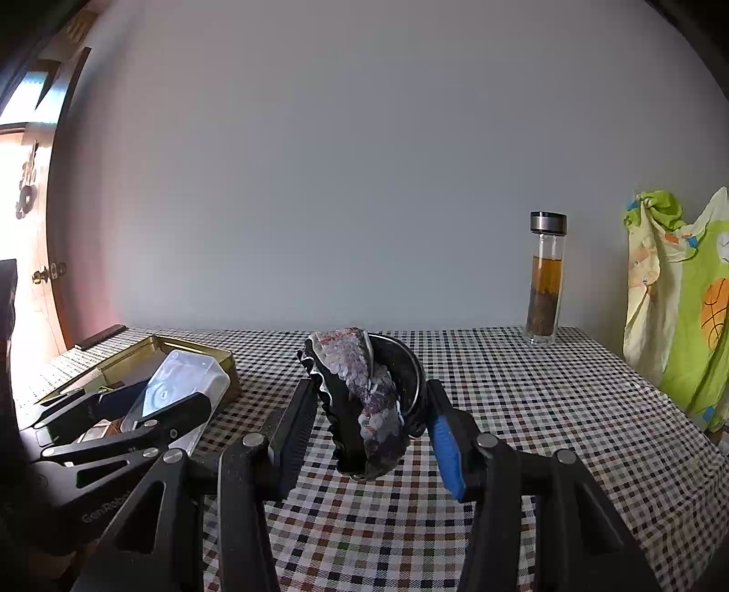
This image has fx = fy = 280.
[request] Locate a checkered tablecloth with one point.
[reply] (524, 410)
